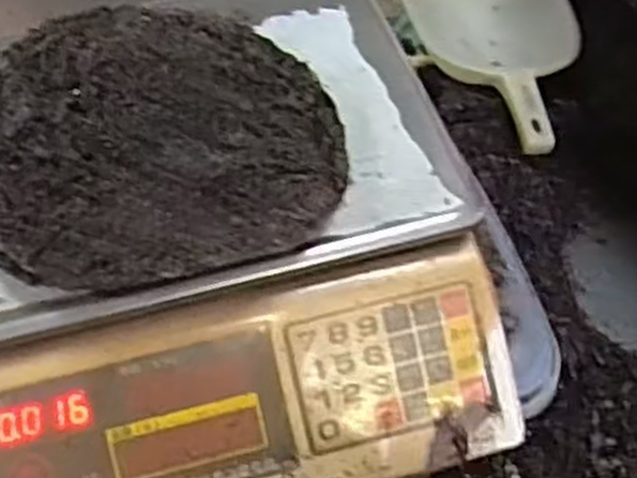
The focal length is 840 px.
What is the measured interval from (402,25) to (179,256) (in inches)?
22.84

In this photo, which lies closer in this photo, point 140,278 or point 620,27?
point 140,278

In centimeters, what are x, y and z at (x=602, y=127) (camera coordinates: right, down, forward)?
(27.6, -10.9, 84.7)

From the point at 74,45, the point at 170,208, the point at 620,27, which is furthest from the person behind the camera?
the point at 620,27

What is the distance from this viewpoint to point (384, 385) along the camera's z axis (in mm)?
464

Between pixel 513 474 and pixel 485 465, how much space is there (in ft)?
0.068

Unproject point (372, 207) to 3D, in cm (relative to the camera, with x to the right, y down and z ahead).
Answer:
(2.9, -1.7, 46.1)

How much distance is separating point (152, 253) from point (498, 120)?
517 millimetres

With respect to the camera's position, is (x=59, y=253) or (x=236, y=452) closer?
(x=59, y=253)

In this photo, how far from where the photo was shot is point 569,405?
0.668 metres

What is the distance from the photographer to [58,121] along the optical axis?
46.7 cm

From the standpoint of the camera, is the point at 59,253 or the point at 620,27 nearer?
the point at 59,253

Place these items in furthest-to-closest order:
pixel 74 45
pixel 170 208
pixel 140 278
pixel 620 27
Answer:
pixel 620 27, pixel 74 45, pixel 170 208, pixel 140 278

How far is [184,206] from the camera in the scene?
0.426 meters

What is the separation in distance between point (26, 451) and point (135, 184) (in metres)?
0.154

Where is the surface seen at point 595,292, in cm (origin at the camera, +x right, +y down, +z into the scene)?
(24.5, 4.8, 76.4)

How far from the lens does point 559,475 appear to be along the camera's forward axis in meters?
0.641

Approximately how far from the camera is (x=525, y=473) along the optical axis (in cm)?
63.7

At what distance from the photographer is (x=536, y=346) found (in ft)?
1.803

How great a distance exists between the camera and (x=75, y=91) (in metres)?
0.479

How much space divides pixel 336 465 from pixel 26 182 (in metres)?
0.228

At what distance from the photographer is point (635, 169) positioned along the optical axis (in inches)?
32.13

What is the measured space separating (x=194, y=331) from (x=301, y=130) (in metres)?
0.127
